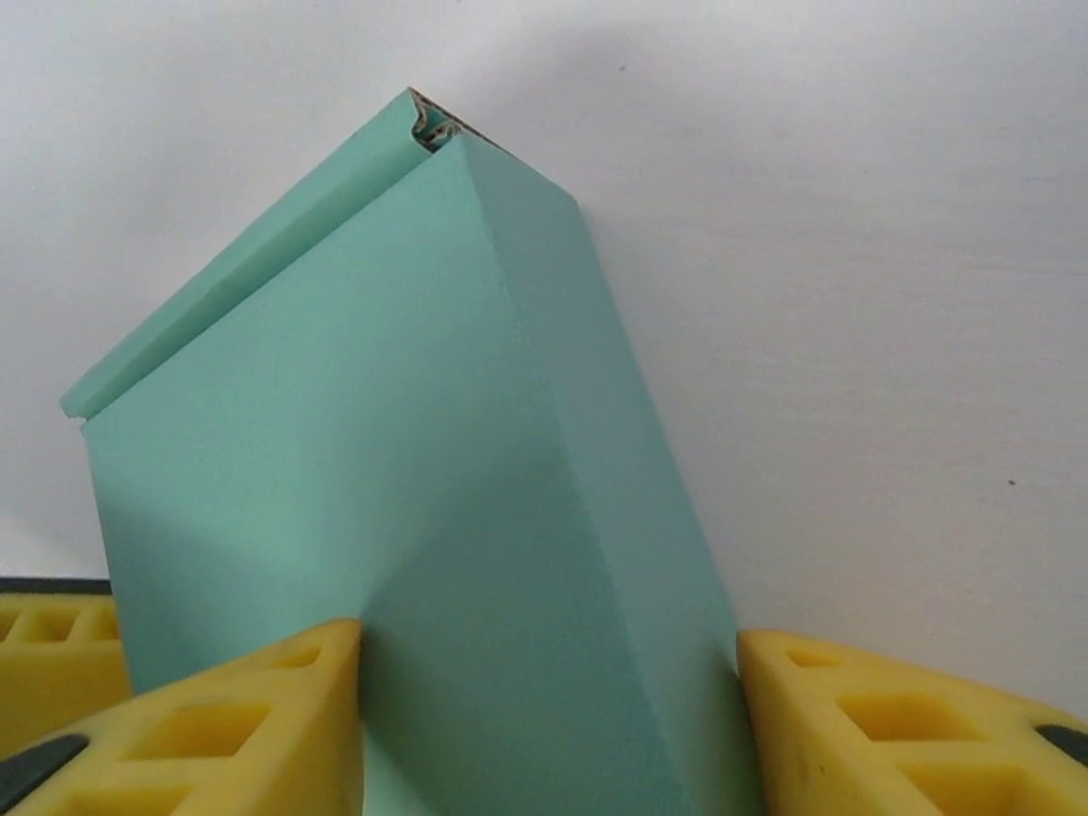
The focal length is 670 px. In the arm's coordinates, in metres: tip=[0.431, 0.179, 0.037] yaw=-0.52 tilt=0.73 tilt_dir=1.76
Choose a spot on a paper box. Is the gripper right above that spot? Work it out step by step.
Paper box: at (425, 510)
Going straight down, the gripper lands at: (554, 659)
Offset right in the image ≈ -0.009 m
Offset up in the image ≈ 0.021 m
Image right, in the arm's axes = (cos(yaw), sin(yaw)) = (cos(-0.52), sin(-0.52)) = (0.868, -0.497)
Image up, in the arm's axes = (-sin(yaw), cos(yaw)) = (0.497, 0.868)
Move = offset right * image right + offset up * image up = -0.009 * (0.868, -0.497) + 0.021 * (0.497, 0.868) = (0.003, 0.023) m
Target = tip + move = (0.431, 0.179) + (0.003, 0.023) = (0.434, 0.202) m
Distance to move = sqrt(0.003^2 + 0.023^2) = 0.023 m
Lined up (within 0.02 m)? 0.023 >= 0.02, so no
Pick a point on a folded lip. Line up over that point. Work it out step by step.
Folded lip: at (238, 281)
Going straight down, the gripper lands at: (554, 659)
Offset right in the image ≈ -0.045 m
Offset up in the image ≈ 0.056 m
Image right, in the arm's axes = (cos(yaw), sin(yaw)) = (cos(-0.52), sin(-0.52)) = (0.868, -0.497)
Image up, in the arm's axes = (-sin(yaw), cos(yaw)) = (0.497, 0.868)
Move = offset right * image right + offset up * image up = -0.045 * (0.868, -0.497) + 0.056 * (0.497, 0.868) = (-0.011, 0.071) m
Target = tip + move = (0.431, 0.179) + (-0.011, 0.071) = (0.420, 0.250) m
Distance to move = sqrt((-0.011)^2 + 0.071^2) = 0.072 m
Already lined up (within 0.02 m)? 0.072 >= 0.02, so no
